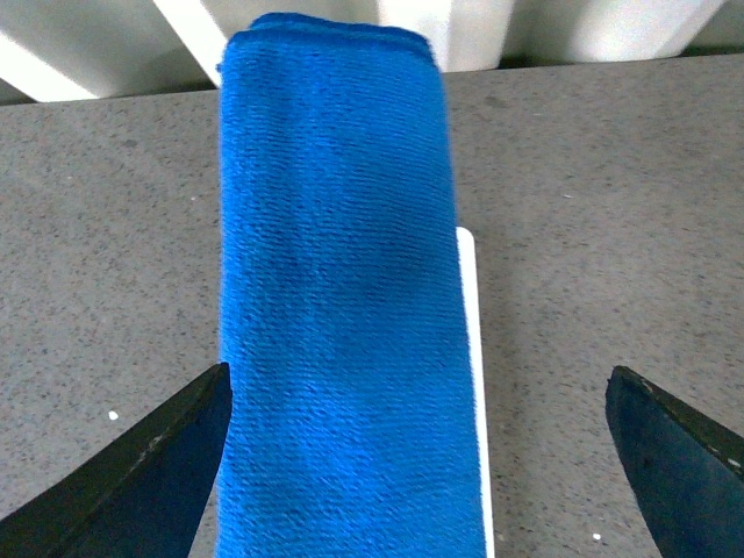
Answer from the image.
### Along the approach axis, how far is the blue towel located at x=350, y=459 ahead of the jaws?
2.9 cm

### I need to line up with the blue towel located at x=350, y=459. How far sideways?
left: 1.6 cm

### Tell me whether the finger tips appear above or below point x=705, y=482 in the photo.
above

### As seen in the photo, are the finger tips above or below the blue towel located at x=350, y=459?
above

